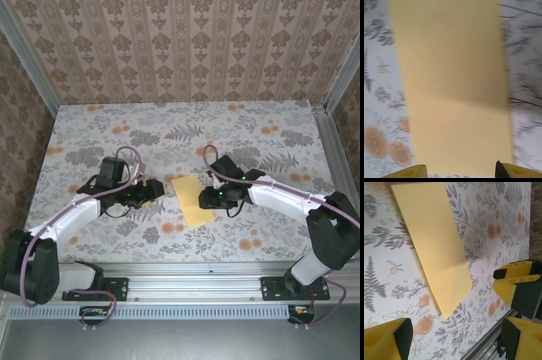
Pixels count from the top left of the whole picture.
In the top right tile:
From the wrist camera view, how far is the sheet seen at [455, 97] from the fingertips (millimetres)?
Roughly 77 millimetres.
